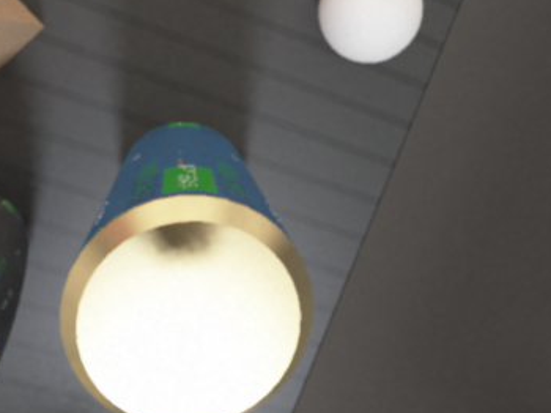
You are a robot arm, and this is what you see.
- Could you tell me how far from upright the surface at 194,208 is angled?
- Approximately 45°.
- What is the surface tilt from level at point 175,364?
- Approximately 0°.
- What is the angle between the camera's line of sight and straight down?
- Approximately 18°.
